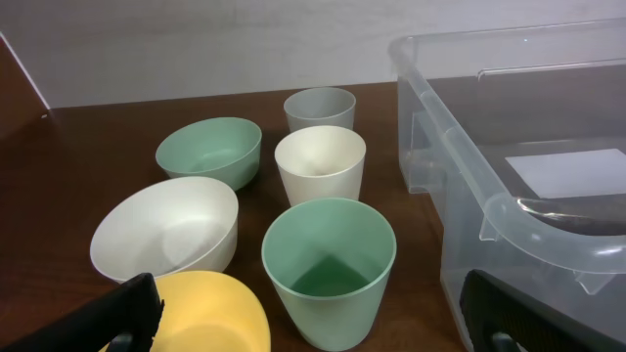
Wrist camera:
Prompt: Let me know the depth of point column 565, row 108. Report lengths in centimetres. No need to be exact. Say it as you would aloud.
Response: Thirty-five centimetres

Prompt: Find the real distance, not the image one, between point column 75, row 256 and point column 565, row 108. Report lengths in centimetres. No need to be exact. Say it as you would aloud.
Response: Fifty-four centimetres

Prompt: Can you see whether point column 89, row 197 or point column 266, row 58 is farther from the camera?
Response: Point column 266, row 58

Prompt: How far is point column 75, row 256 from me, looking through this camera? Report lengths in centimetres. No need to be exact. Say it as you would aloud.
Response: Thirty-one centimetres

